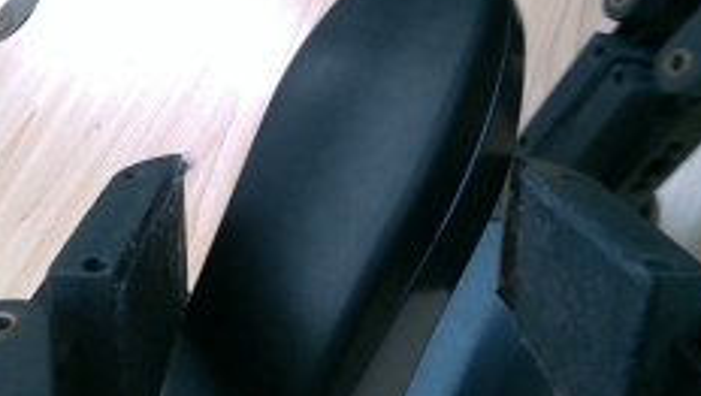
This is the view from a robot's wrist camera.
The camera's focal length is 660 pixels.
Question: Calculate the distance from the surface at (442, 64) to the surface at (107, 385). Answer in inches.
Answer: 2.1 inches

Question: Looking at this photo, what's the depth of the surface at (143, 58), in inches?
Answer: 12.4 inches

Question: Not the pixel distance, the real one: how far is the surface at (352, 370) from the surface at (491, 40), in inches?
Answer: 1.7 inches

Question: How long would a straight line from the surface at (690, 394) to the surface at (345, 89) be, in inches?
Answer: 2.0 inches

